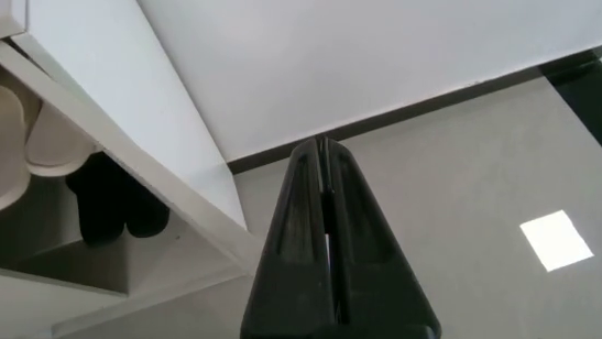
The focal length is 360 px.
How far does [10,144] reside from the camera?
1.412 feet

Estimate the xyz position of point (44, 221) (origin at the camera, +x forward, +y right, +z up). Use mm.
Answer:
(687, -495, -101)

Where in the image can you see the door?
(110, 106)

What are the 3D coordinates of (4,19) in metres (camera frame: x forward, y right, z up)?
(0.212, -0.176, 0.089)

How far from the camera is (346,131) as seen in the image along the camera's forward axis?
3.534 ft

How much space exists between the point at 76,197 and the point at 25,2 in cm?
53.4

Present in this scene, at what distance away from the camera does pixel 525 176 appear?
1.03 meters

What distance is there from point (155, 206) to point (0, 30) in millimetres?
464

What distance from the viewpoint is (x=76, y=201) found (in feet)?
2.22

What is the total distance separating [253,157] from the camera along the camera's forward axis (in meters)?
1.05

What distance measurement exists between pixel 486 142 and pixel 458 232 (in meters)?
0.29

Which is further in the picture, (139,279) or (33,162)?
(139,279)

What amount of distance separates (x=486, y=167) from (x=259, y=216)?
663mm

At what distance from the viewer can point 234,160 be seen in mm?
1037

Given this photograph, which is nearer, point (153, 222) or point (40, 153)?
point (40, 153)

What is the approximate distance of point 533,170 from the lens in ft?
3.39

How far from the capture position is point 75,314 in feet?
2.61
